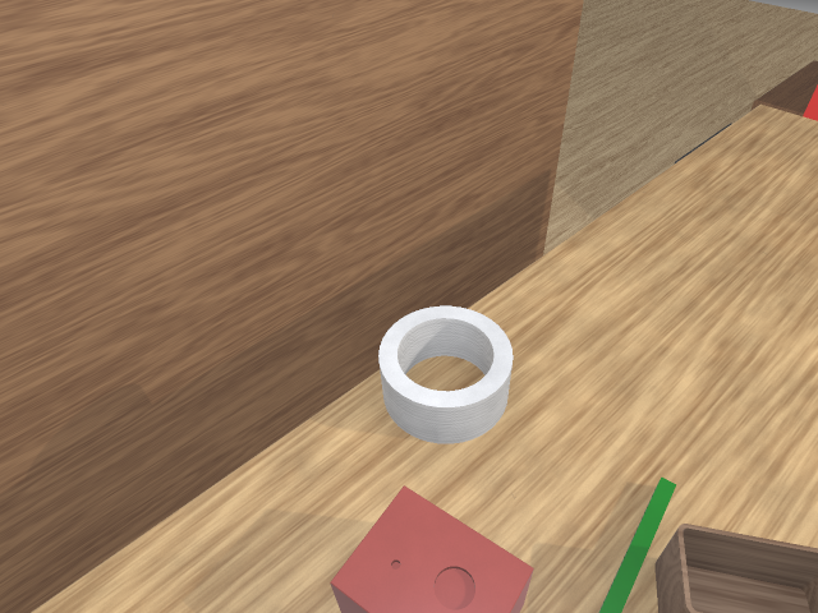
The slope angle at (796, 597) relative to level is 1°.
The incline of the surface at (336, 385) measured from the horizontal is 90°.
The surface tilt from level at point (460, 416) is 90°.
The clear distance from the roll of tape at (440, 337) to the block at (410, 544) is 7.0cm.
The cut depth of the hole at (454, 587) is 0.3cm.
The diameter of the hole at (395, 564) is 0.5cm.
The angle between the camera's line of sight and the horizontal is 44°.
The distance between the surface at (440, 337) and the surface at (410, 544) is 19.8cm.
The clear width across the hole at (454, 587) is 2.3cm.
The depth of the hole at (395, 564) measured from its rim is 0.3cm.
